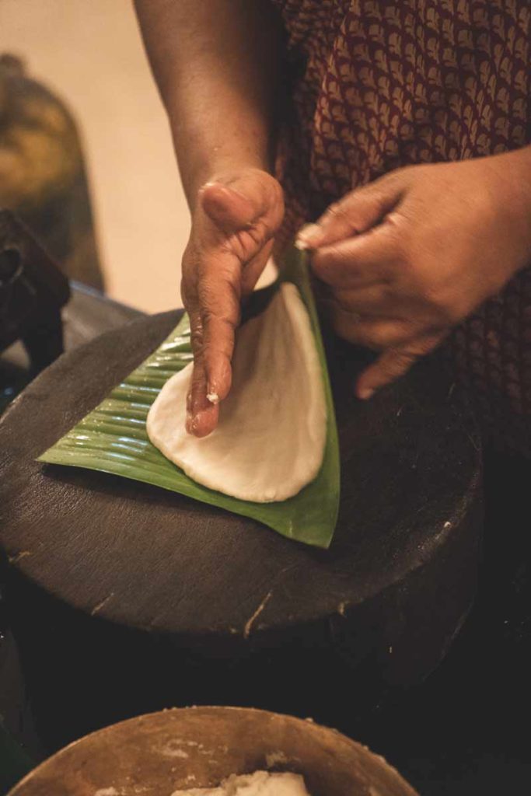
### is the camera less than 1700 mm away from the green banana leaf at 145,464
Yes.

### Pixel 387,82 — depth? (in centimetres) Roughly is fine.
73 cm.

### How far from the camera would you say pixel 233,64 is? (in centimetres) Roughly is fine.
83 cm.

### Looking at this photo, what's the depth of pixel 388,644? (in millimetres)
643 mm.

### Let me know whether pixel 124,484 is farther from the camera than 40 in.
No.

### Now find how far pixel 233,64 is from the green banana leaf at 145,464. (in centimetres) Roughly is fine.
34 cm.

